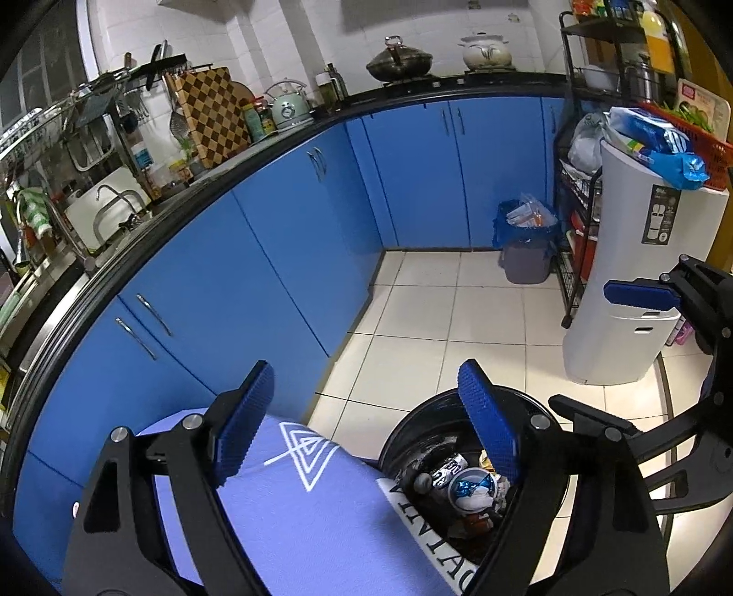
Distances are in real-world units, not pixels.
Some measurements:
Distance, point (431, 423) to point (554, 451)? Around 31.6 centimetres, point to point.
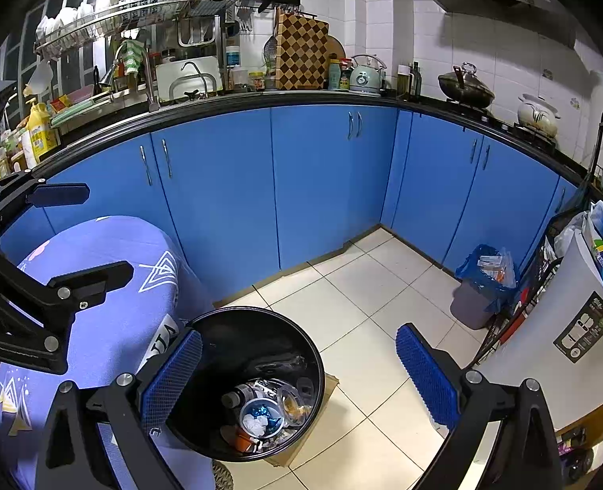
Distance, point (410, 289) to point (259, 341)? Around 91.2 centimetres, point to point.
